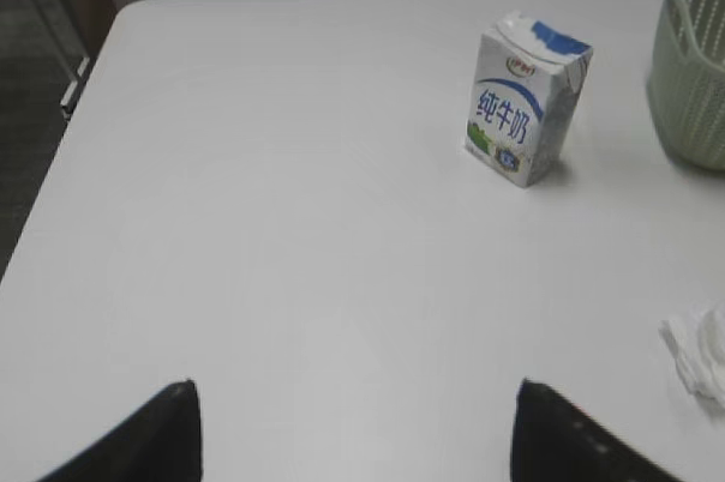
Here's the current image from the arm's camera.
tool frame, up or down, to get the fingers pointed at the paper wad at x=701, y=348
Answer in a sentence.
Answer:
To aim directly at the paper wad at x=701, y=348, the end effector must shift, in its own frame, down.
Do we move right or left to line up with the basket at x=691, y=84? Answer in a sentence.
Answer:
To bring the tool in line with the basket at x=691, y=84, nudge it right.
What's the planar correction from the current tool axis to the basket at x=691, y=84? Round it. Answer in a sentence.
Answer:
To center the basket at x=691, y=84 on the tool axis, the gripper moves 0.23 metres right and 0.05 metres up.
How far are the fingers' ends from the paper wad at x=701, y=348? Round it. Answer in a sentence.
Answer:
From the end effector fingertips to the paper wad at x=701, y=348 it is 0.33 metres.
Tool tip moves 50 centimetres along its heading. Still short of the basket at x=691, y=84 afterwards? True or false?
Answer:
False.
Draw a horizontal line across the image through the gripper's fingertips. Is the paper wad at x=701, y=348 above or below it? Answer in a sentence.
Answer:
The paper wad at x=701, y=348 appears above the gripper's fingertips in the image.
